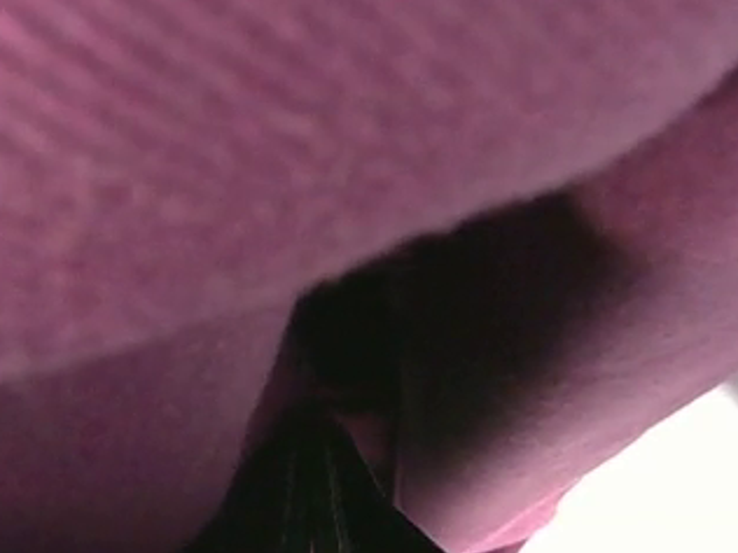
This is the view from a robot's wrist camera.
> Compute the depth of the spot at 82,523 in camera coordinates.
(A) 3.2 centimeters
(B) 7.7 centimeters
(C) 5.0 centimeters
(B)
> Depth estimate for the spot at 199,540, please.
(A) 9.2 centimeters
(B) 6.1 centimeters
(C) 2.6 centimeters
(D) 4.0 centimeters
(A)
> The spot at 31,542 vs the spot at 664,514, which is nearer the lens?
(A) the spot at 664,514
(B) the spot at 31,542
(B)
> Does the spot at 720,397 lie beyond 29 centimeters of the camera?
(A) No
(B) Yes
(A)
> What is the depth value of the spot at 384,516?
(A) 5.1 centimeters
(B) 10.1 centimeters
(B)
